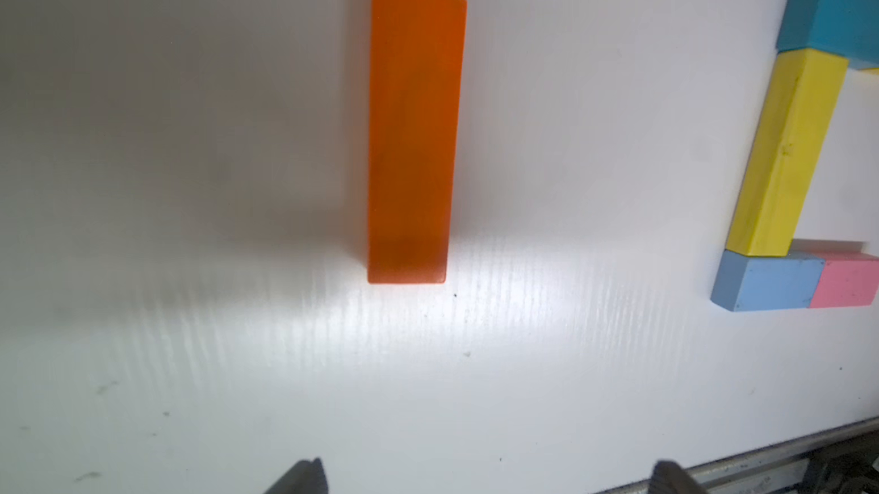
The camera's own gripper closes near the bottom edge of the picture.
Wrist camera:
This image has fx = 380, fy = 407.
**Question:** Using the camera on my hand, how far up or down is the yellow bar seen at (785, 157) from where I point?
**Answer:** up: 2.0 inches

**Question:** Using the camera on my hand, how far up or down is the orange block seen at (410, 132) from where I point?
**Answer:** up: 2.7 inches

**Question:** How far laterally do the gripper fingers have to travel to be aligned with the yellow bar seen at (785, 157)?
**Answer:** right: 5.5 inches

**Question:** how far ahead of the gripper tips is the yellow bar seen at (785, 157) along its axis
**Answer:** about 4.6 inches

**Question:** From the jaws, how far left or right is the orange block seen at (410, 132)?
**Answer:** left: 1.0 inches

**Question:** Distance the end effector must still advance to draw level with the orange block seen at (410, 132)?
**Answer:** about 2.7 inches

